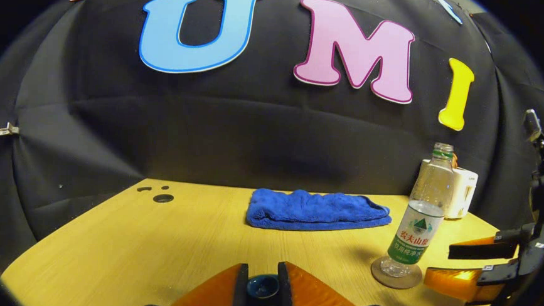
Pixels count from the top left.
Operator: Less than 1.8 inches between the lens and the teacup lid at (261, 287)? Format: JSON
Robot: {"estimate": false}
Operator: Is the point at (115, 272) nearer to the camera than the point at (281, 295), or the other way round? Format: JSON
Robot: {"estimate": "point at (281, 295)"}
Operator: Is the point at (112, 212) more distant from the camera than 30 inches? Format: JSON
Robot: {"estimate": false}
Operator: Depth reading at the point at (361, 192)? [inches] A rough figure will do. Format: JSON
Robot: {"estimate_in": 22}
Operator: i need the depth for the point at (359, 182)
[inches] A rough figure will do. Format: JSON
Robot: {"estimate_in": 22}
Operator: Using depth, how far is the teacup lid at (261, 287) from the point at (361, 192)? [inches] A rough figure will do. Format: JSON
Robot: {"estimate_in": 21}
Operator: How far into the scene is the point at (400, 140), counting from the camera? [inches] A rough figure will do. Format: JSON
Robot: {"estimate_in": 20}
